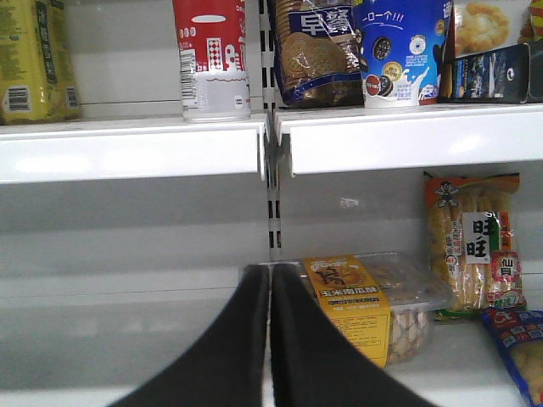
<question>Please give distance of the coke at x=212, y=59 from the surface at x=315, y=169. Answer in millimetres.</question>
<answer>My estimate is 117 millimetres.</answer>
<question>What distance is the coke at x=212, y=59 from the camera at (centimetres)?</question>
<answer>Close to 31.1 centimetres.</answer>
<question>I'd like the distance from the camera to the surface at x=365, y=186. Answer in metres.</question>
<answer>About 0.630 metres.</answer>
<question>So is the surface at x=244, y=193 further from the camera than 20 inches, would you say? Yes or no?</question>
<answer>yes</answer>
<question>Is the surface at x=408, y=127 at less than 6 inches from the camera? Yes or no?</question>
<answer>no</answer>
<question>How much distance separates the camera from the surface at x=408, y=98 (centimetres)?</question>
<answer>It's about 39.8 centimetres away.</answer>
